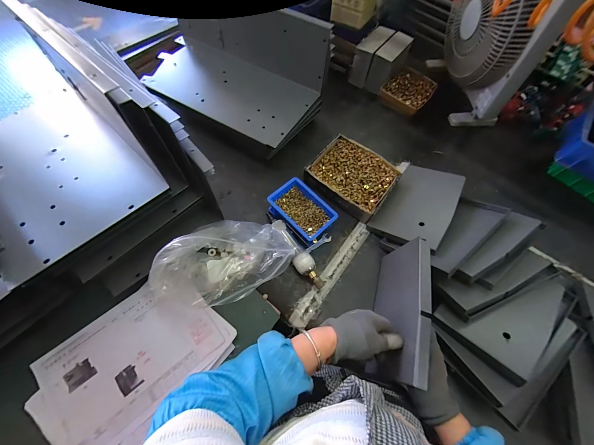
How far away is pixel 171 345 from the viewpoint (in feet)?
1.63

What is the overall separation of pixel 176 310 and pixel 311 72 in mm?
707

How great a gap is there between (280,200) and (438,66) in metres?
0.92

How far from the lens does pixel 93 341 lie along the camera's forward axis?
1.610 ft

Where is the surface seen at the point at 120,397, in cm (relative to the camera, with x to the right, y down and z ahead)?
(-31.3, 31.1, 45.4)

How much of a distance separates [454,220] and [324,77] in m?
0.51

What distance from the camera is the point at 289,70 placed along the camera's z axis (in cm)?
77.2

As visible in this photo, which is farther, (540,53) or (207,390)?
(540,53)

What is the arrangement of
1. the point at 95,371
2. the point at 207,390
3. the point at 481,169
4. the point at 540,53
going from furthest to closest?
the point at 481,169 > the point at 540,53 > the point at 95,371 > the point at 207,390

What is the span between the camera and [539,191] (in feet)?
3.03

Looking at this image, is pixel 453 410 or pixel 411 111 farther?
pixel 411 111

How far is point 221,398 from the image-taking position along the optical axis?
0.28m

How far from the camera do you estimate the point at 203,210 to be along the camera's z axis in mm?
528

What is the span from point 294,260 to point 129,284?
0.33 metres

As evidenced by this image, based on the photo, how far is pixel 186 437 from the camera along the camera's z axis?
0.676 ft

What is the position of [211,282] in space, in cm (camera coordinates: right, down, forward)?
(-16.9, 11.9, 50.9)

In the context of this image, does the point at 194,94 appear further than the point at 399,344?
Yes

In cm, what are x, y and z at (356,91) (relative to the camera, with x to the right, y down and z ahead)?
(21.5, -47.4, 92.4)

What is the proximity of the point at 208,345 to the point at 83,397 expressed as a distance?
22.0cm

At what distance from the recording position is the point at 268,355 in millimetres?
335

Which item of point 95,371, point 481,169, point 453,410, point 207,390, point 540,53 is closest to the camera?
point 207,390

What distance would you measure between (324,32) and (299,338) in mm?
691

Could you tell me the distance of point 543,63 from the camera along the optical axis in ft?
3.46
